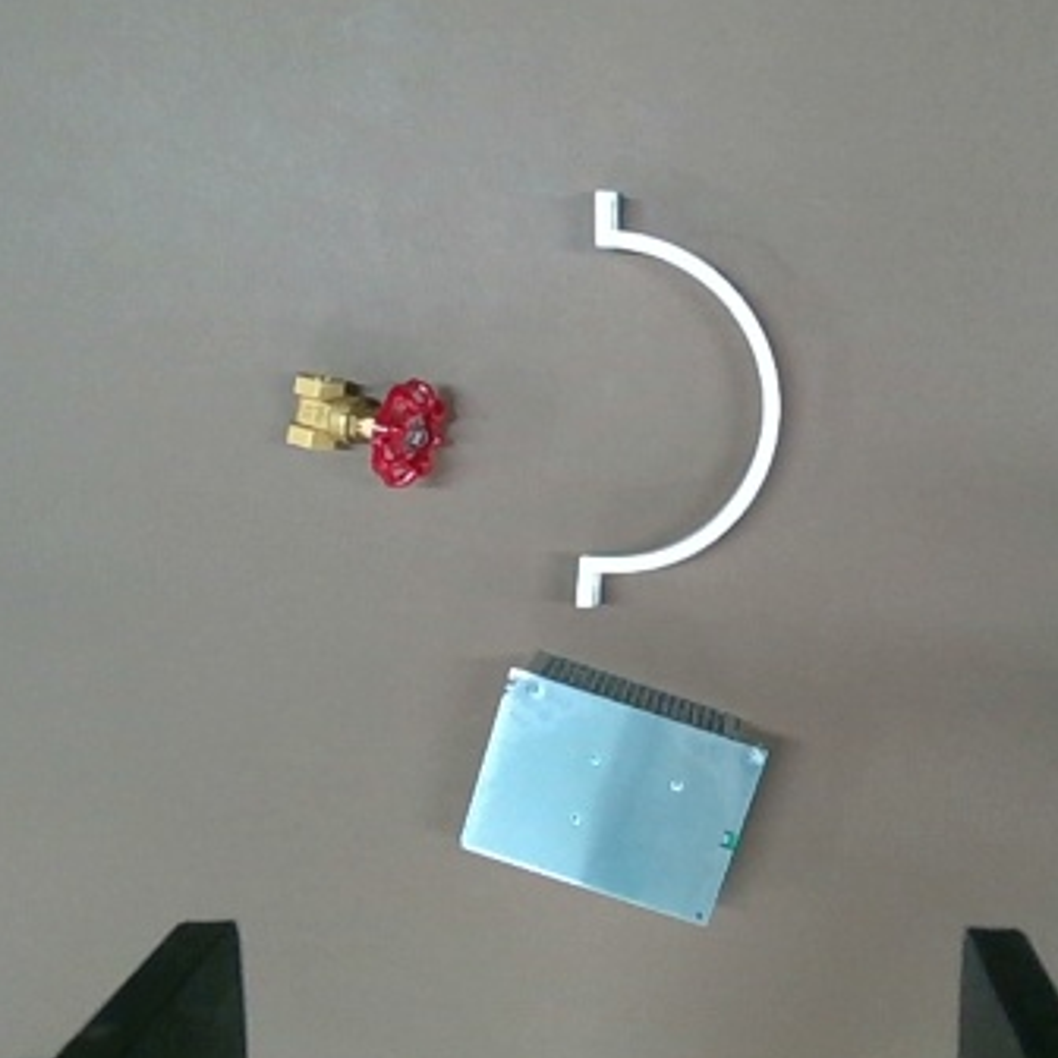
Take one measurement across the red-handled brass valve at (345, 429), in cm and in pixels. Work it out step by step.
Actual size: about 7.5 cm
Endpoints: (291, 426), (445, 436)
Apparent size = sqrt((445 - 291)^2 + (436 - 426)^2) = 154 px
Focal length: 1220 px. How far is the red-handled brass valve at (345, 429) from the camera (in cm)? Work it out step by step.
Distance from the camera = focal length * actual size / apparent size = 1220 * 7.5 / 154 = 59.4 cm
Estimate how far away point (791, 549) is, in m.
0.605
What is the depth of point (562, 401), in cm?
60.0
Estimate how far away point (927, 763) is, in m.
0.619
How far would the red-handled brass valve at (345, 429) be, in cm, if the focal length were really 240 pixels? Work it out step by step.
Distance from the camera = focal length * actual size / apparent size = 240 * 7.5 / 154 = 11.7 cm
